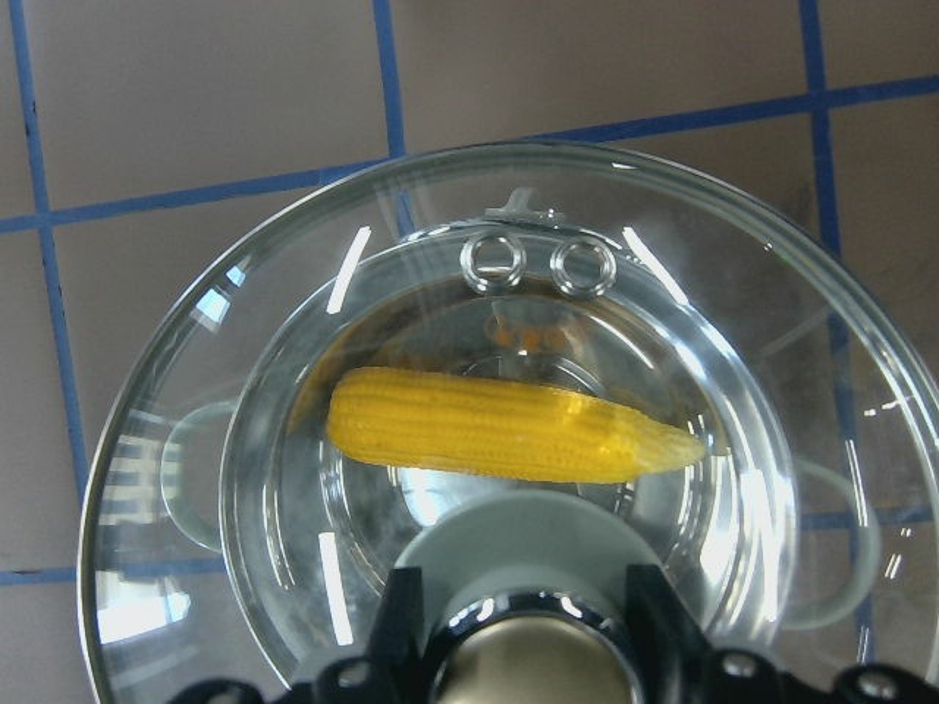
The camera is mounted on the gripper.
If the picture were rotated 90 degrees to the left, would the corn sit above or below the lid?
below
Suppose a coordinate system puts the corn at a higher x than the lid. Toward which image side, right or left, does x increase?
left
